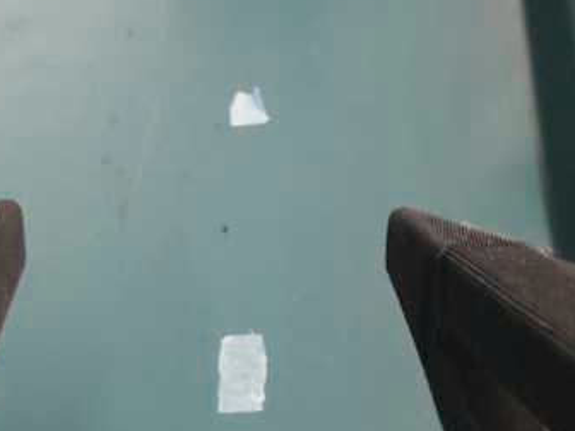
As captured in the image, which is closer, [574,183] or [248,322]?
[248,322]

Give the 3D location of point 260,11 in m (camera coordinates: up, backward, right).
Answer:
(0.055, -0.293, -0.007)

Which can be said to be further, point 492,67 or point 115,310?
point 492,67

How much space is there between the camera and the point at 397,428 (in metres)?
0.23

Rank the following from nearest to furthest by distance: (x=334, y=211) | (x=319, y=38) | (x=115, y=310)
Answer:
(x=115, y=310) < (x=334, y=211) < (x=319, y=38)

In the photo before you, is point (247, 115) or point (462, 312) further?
point (247, 115)

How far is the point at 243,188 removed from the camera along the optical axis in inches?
10.23

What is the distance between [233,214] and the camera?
10.06 inches

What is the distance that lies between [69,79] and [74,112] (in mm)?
11

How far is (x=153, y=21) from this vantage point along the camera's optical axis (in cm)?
28.6

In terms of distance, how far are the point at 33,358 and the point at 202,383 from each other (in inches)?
1.44

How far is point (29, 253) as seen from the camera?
0.24 meters

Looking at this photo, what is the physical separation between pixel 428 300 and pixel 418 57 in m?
0.15

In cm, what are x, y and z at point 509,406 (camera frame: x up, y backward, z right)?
(-2.3, -13.8, 2.7)

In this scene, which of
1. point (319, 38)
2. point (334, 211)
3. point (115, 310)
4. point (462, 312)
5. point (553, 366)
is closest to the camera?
point (553, 366)

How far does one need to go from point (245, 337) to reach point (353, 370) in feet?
0.08

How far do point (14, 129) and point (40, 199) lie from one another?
0.02m

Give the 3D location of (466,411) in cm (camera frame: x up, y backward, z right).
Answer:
(-2.4, -13.9, 2.2)

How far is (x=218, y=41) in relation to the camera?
285 millimetres

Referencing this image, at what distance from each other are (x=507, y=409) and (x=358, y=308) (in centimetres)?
10.9

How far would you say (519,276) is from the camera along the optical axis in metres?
0.12

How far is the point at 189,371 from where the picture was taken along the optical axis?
0.23 meters

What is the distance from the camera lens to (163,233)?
0.25 m
